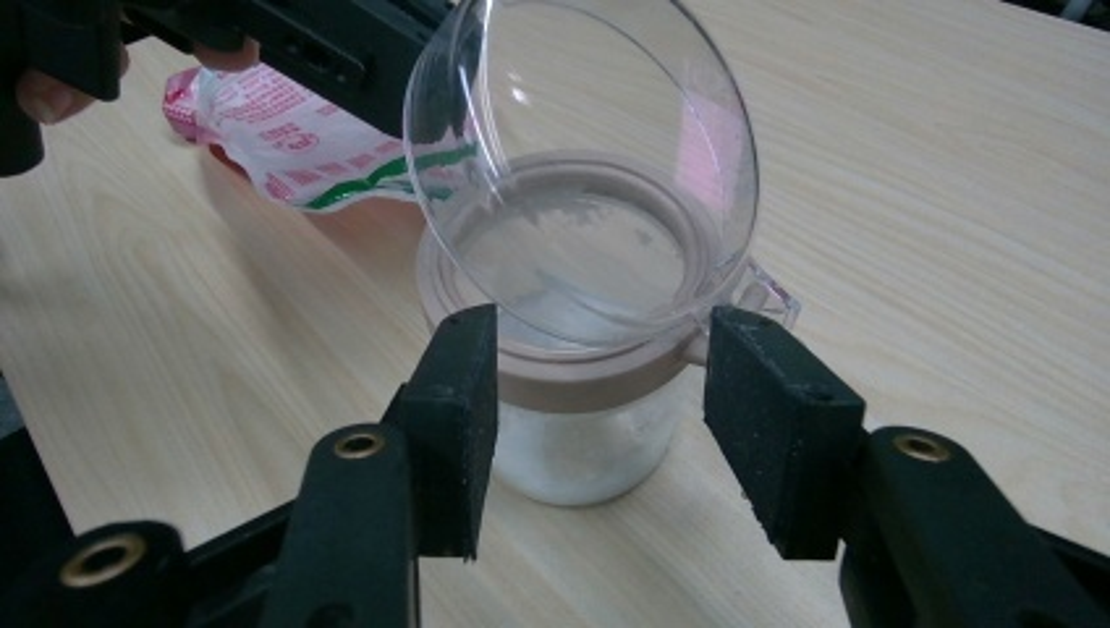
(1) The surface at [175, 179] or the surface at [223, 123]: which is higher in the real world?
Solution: It's the surface at [223, 123].
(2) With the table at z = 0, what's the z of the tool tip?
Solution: The drop is 0.108 m.
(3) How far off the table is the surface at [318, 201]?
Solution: Its height is 0.055 m.
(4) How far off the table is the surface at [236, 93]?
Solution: Its height is 0.041 m.
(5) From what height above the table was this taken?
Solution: The camera is at 0.202 m.
